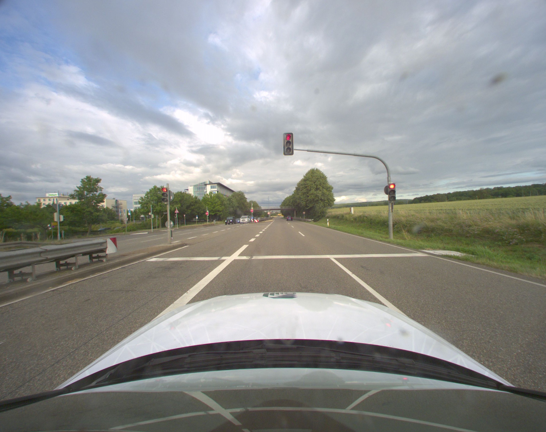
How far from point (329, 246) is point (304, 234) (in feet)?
21.7

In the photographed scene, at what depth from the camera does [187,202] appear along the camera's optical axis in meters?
58.8

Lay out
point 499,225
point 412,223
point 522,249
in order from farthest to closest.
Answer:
point 412,223, point 499,225, point 522,249

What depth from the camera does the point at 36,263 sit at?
488 centimetres

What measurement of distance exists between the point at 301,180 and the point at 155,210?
124 ft

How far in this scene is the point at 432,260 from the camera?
654 cm

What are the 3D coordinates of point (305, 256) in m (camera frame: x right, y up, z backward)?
(1.04, -1.52, -7.52)

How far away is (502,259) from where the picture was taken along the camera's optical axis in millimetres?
6602

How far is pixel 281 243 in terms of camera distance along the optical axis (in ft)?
36.2

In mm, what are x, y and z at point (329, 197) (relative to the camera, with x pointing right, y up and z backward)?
(12605, 4071, -48868)

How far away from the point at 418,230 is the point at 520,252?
6.81m

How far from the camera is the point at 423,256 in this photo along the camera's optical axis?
7.27 m

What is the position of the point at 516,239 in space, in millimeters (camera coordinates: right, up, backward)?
(10156, -1025, -8654)

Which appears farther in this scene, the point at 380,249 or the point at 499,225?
the point at 499,225

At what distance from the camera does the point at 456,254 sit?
7655 mm

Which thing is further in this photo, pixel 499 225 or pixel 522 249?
pixel 499 225

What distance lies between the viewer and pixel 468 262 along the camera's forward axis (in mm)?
6172

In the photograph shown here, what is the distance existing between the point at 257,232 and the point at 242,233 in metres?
1.53

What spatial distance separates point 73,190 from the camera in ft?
144

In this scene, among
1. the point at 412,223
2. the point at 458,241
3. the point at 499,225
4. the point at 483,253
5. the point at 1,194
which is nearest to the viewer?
the point at 483,253

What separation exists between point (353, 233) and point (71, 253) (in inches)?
628

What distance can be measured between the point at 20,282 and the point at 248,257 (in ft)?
18.5

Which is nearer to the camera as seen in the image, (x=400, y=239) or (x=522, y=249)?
(x=522, y=249)
